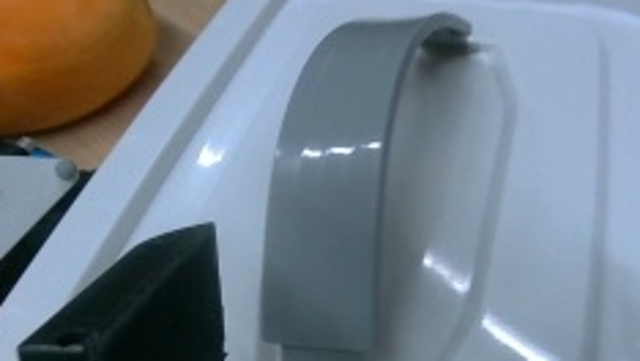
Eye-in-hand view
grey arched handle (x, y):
(x=362, y=203)
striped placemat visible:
False
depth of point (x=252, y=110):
7.9 in
